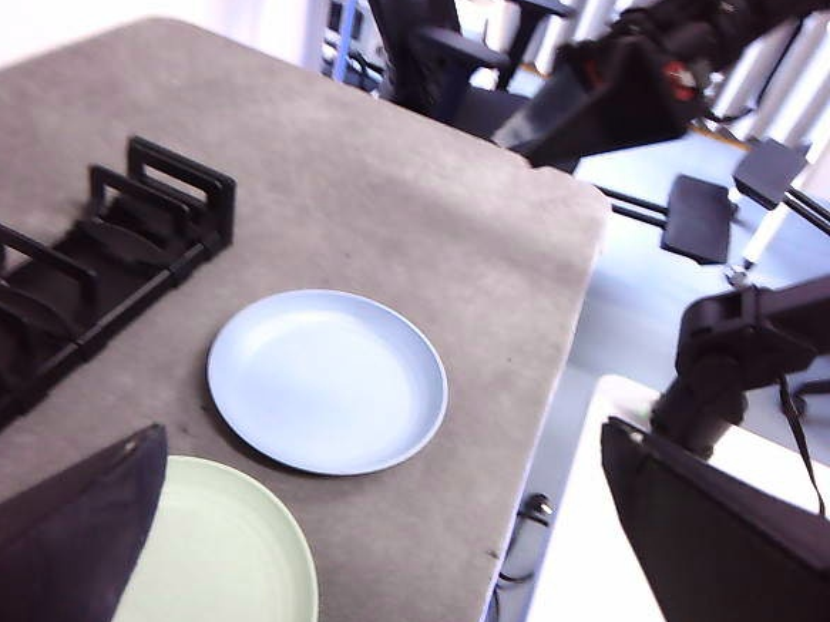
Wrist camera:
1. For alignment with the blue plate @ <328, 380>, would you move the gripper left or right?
Looks like left.
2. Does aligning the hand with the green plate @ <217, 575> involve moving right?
No
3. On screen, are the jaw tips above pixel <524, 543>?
Yes.
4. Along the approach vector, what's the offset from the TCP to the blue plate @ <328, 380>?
It's 15.3 inches.
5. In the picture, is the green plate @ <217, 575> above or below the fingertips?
In the picture, the green plate @ <217, 575> is below the fingertips.
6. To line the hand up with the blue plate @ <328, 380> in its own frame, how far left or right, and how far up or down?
You'd move 2.0 inches left and 7.1 inches down.
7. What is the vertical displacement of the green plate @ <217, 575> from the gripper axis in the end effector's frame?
You need 9.2 inches down.
